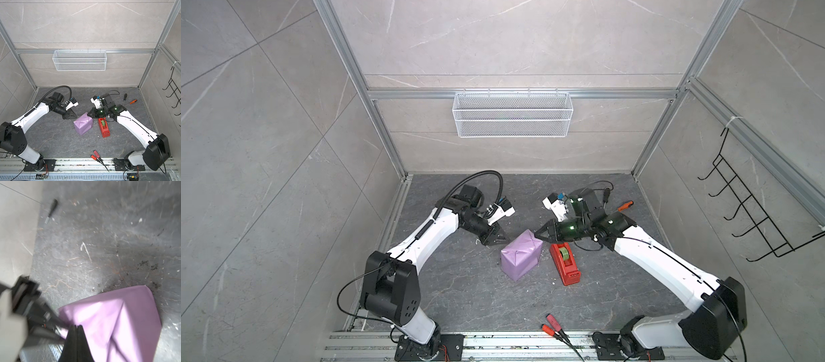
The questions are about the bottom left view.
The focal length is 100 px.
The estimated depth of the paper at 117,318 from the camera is 12 cm.
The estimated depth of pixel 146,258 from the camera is 22 cm.
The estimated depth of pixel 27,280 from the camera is 13 cm.
